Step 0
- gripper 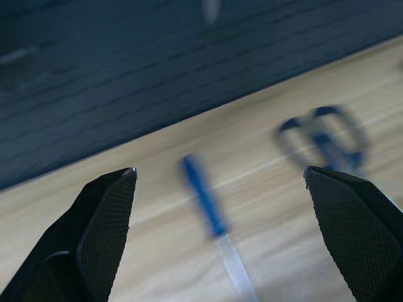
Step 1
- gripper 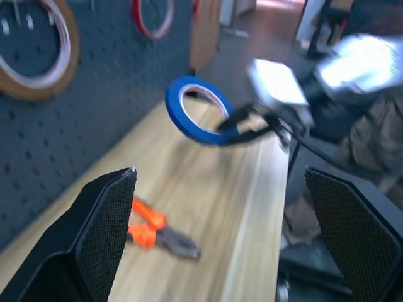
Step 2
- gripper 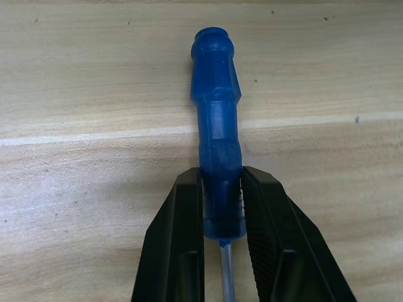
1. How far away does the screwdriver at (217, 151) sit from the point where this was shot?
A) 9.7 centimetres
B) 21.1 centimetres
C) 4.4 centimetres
A
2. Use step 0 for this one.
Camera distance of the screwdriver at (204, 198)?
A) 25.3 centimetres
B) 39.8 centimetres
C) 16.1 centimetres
A
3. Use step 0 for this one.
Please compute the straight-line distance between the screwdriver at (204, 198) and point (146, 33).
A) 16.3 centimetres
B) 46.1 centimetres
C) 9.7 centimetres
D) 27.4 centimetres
A
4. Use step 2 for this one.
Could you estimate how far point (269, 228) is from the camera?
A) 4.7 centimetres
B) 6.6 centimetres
B
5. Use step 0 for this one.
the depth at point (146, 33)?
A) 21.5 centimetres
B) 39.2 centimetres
A
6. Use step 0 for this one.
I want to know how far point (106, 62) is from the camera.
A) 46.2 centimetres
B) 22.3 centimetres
B
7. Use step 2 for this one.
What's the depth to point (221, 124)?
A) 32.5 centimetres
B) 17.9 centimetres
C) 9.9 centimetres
C
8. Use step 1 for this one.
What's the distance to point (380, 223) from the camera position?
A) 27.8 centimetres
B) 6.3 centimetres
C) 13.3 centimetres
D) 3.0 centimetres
B
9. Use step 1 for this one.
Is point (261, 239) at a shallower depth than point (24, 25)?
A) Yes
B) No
B
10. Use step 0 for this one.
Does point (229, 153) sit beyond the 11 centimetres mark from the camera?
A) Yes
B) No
A
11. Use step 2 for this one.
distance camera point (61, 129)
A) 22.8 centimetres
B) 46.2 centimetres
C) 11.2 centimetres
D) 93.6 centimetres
C
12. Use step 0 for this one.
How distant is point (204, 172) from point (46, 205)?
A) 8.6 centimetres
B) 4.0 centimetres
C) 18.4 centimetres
C
